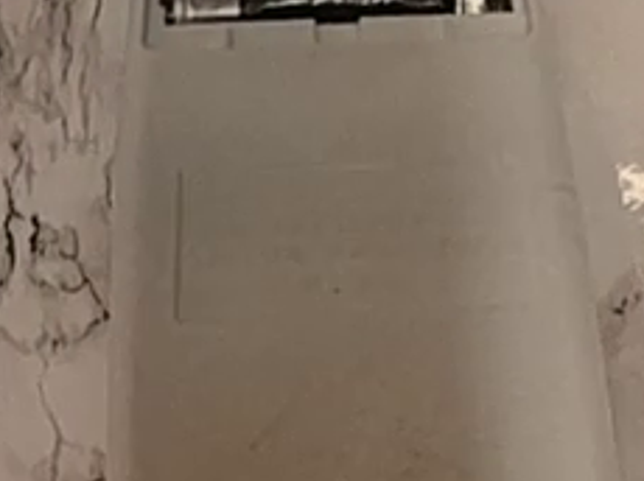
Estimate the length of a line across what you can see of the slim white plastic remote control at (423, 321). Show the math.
Real size ≈ 4.8 cm
Edges: (124, 343), (593, 309)
Apparent size = √((593 - 124)² + (343 - 309)²) = 470 px
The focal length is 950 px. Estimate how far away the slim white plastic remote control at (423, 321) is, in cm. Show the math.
Distance = focal length · real size / apparent size = 950 · 4.8 / 470 = 9.7 cm
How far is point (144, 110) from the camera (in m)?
0.11
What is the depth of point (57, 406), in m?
0.16
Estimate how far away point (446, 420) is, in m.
0.09
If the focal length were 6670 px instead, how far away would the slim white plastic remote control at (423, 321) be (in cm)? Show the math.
Distance = focal length · real size / apparent size = 6670 · 4.8 / 470 = 68.1 cm
